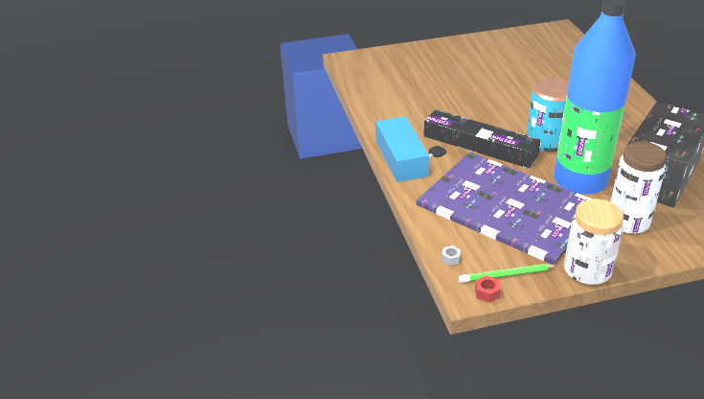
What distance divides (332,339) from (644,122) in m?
1.057

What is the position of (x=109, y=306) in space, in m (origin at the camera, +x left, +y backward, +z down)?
(0.662, -2.166, 0.292)

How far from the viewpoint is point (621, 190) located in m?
1.152

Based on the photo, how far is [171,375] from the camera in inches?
77.58

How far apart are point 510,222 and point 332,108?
57.59 inches

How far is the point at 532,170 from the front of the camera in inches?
52.08

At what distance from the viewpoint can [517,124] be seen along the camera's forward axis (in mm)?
1435

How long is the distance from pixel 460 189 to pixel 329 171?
4.531ft

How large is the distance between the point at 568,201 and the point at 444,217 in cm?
19.8

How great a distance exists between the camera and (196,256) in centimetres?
231.5

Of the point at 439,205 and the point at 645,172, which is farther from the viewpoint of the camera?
the point at 439,205

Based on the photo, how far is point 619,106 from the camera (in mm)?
1175

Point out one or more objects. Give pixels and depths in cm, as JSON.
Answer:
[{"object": "jar", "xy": [639, 184], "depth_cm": 112.6}, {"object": "box", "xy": [677, 143], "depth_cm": 122.1}, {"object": "nut", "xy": [448, 252], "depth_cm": 116.0}]

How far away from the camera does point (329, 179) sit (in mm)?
2590

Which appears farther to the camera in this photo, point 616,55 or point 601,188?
point 601,188

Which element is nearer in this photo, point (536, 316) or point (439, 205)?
point (439, 205)

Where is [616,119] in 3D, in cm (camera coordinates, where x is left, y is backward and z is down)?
(-40.1, -118.8, -12.1)

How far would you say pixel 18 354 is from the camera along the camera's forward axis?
6.694 ft
